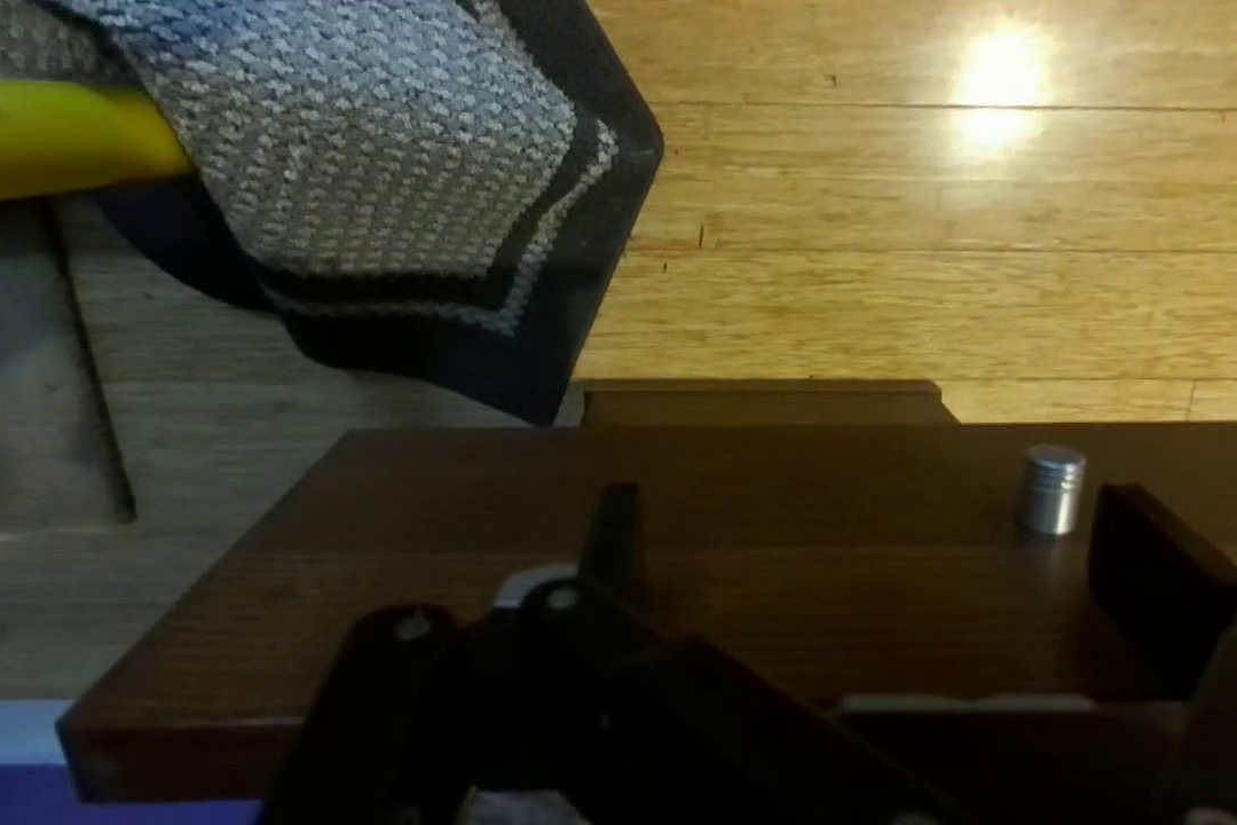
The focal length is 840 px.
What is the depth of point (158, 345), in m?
0.873
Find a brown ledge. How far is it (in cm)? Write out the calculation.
Position in the image: (762, 406)
Edge pixels: (584, 403), (943, 401)
Size in pixels = √((943 − 584)² + (403 − 401)²) = 359 px
True size ≈ 35.2 cm
Distance from the camera = focal length × true size ÷ size in pixels = 840 × 35.2 ÷ 359 = 82.4 cm
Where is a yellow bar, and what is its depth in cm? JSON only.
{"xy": [69, 141], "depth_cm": 51.7}
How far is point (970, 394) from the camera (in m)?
0.888
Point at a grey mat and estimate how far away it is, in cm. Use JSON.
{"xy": [372, 138], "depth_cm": 67.8}
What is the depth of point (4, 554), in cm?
93.7
